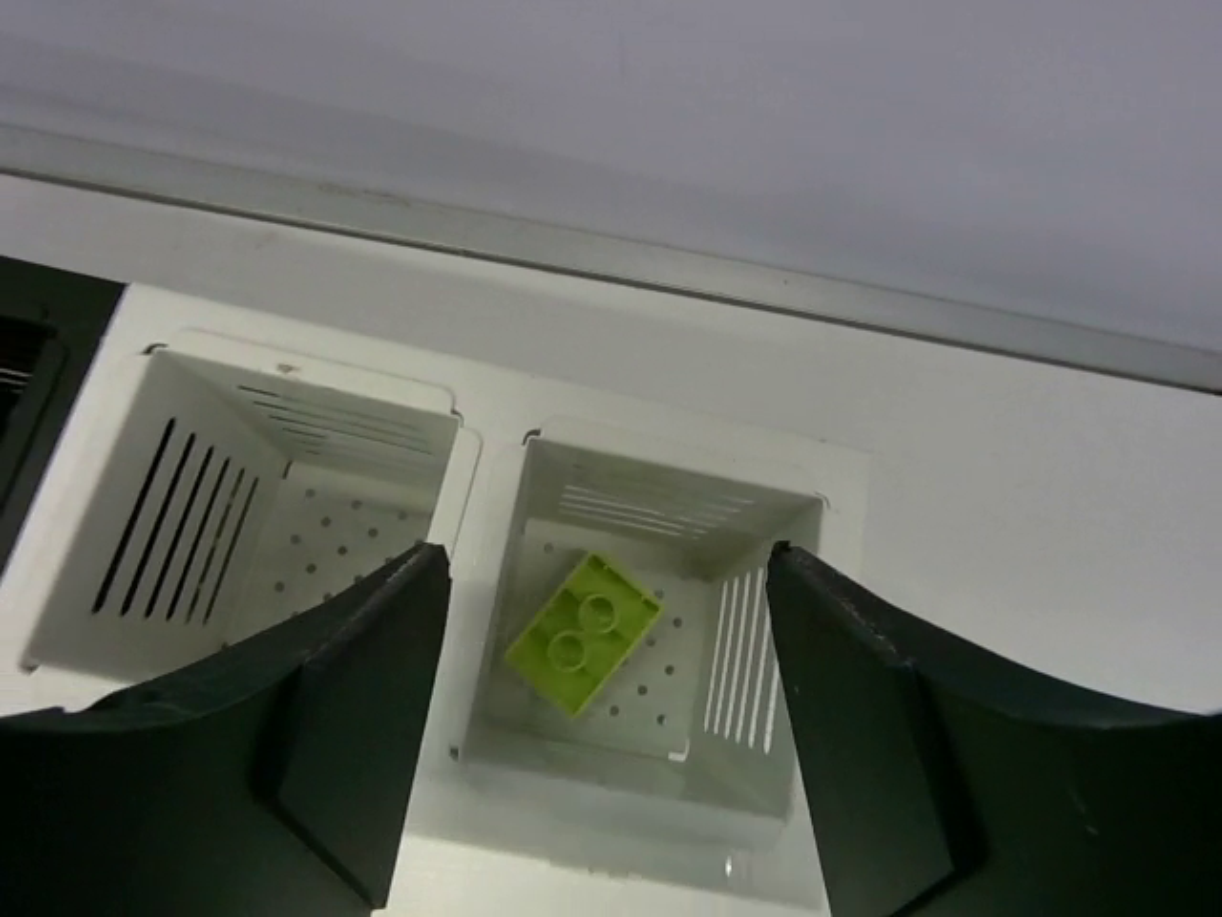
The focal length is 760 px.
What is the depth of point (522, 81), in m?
0.28
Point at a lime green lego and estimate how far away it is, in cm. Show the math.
Pixel: (596, 619)
Edges: (537, 689), (629, 579)
Size in the image = √((629 - 537)² + (689 - 579)²) = 143 px
Actual size ≈ 4.7 cm
Depth = focal length · actual size / size in the image = 760 · 4.7 / 143 = 25.0 cm
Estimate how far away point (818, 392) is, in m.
0.34
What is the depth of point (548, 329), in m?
0.33
